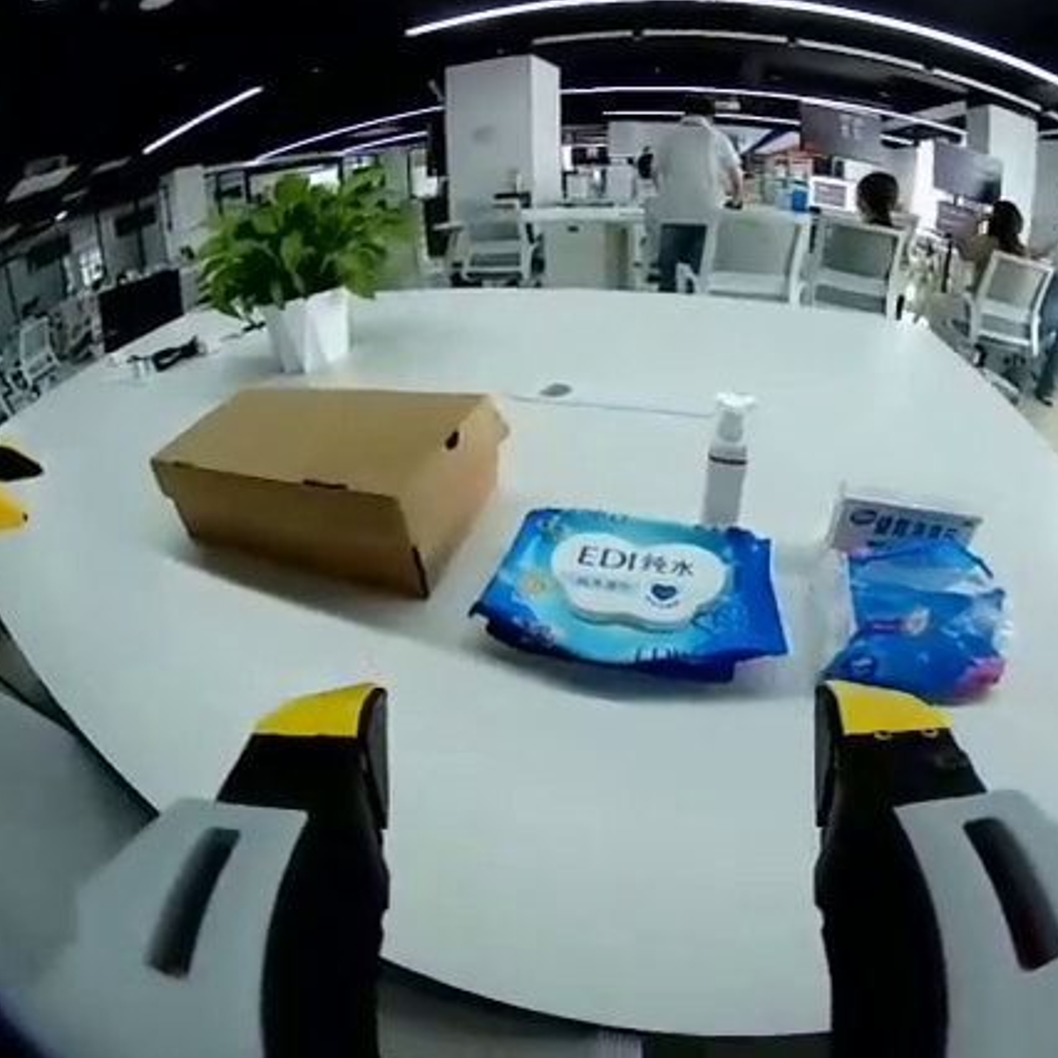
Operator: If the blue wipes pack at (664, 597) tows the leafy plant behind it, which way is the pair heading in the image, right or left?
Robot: right
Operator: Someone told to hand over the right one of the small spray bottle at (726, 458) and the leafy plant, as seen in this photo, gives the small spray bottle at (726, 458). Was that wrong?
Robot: no
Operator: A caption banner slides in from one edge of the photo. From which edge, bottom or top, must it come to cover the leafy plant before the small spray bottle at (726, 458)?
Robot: top
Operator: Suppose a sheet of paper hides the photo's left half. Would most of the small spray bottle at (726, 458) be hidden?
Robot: no
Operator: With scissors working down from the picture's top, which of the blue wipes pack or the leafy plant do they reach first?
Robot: the leafy plant
